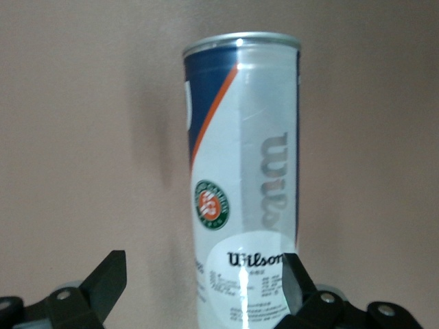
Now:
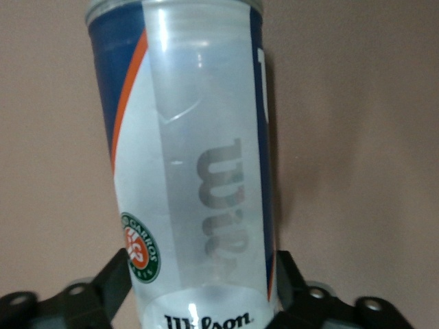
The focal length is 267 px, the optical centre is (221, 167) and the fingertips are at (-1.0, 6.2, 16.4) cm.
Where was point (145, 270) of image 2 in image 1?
[216, 220]
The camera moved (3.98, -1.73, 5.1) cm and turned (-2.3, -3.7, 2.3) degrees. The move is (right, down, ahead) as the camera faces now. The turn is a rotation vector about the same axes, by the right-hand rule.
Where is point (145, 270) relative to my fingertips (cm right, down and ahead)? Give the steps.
Match in image 1: (216, 220)
Lens distortion: small
Without the rotation = (216, 220) rotated by (2.3, 3.7, -2.3) degrees = (235, 209)
Shift in x = 235 − 145 = 90 px
Pixels from centre = 235 − 221 = 14 px
Depth = (focal length × move right − pixels from centre × move ahead) / shift = (267 × 3.98 − 14 × 5.1) / 90 = (1062.66 − 71.4) / 90 = 991.26 / 90 = 11.0 cm
Right of the camera = (x − centre x) × depth / focal length = (145 − 221) × 11.0 / 267 = -3.1 cm
Down from the camera = (y − centre y) × depth / focal length = (270 − 167) × 11.0 / 267 = 4.2 cm
Offset = (right, down, depth) − fingertips = (-3.1, 4.2, 11.0) − (-1.0, 6.2, 16.4) = (-2.1, -2.0, -5.4) cm
Between the fingers? no
